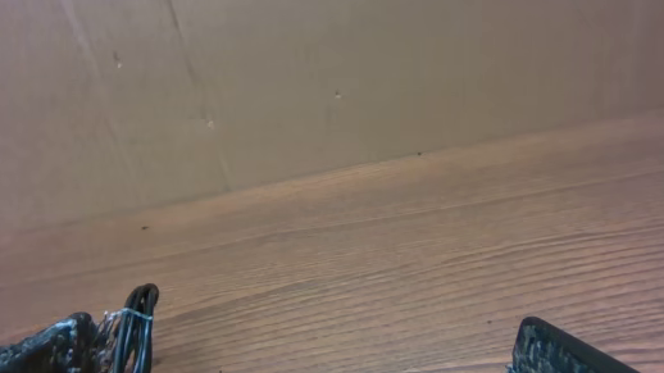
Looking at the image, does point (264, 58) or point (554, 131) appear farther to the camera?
point (554, 131)

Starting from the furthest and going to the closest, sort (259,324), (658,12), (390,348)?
(658,12) > (259,324) > (390,348)

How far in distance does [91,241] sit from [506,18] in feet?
2.156

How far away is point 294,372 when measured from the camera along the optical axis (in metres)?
0.317

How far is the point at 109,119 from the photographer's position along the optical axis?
604mm

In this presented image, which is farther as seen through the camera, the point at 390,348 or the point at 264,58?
the point at 264,58

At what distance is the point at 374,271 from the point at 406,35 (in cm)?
33.3

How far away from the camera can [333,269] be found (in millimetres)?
422

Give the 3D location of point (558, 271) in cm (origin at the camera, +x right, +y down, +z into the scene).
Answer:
(19.2, 7.2, 36.0)

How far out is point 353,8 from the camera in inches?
21.63

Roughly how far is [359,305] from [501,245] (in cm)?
15.2

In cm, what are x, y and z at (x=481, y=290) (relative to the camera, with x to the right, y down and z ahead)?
(12.7, 8.8, 35.9)

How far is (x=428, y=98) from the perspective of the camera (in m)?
0.603

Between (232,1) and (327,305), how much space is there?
410 millimetres

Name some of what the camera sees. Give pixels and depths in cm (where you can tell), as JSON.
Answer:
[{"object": "brown cardboard wall", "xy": [294, 58], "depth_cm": 57.5}, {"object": "coil", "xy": [145, 304]}]

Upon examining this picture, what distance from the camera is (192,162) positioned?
2.085 feet

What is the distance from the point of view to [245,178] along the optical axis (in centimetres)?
64.9

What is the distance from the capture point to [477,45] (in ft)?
1.882
